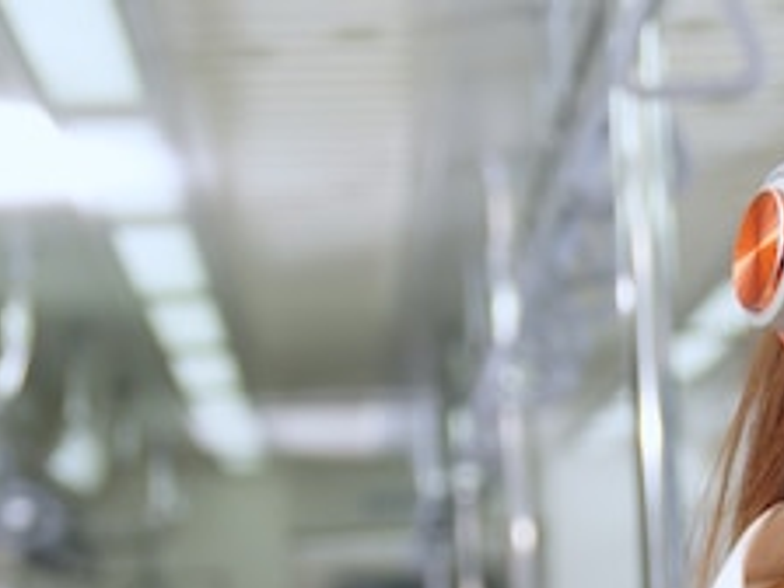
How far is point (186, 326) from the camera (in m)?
7.324
